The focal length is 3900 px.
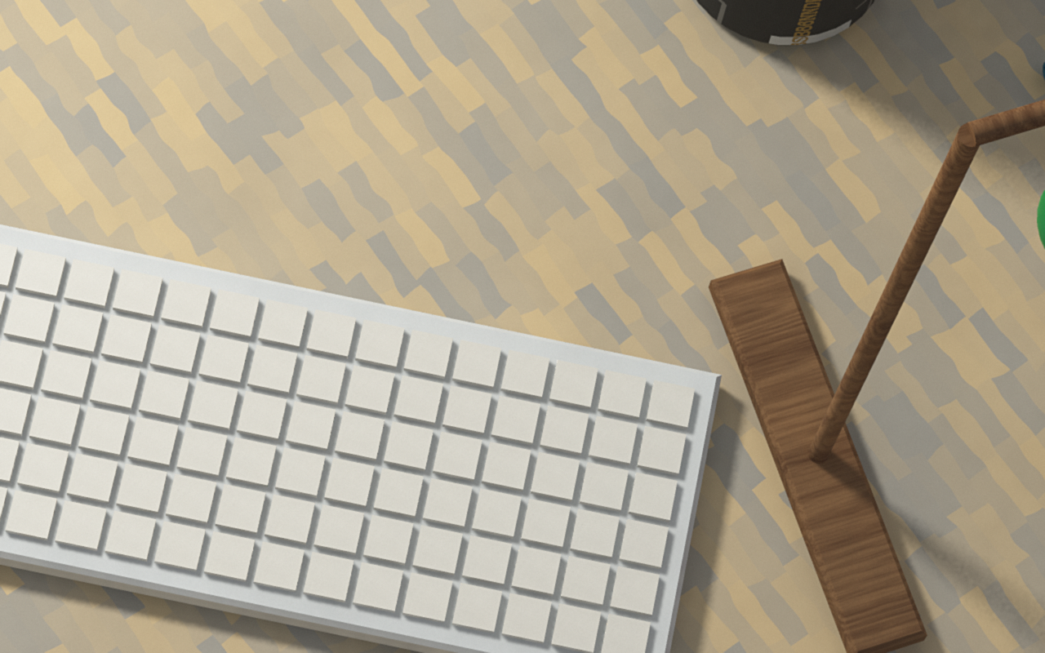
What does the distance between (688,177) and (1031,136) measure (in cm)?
14.0

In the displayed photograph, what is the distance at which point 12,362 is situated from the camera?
1485 millimetres

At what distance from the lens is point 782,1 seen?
152.6cm

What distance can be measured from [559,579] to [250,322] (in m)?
0.155

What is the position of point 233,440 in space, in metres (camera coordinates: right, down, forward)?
(-0.110, 0.043, 1.484)

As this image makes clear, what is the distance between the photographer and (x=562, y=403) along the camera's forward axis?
149.8 centimetres

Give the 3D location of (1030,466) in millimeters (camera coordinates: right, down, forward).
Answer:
(198, 54, 1519)

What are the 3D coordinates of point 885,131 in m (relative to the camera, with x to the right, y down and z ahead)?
(0.145, -0.078, 1.562)

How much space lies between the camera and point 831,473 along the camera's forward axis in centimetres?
149.9

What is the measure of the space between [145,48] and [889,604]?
0.367 m

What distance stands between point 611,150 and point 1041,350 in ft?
0.613

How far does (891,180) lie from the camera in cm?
155.5

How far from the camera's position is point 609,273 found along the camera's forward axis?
1.533 meters

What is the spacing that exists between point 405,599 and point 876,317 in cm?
23.0

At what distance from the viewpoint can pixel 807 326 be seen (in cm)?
152.0

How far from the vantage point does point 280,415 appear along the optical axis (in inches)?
58.48

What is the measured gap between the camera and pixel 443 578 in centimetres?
147.2
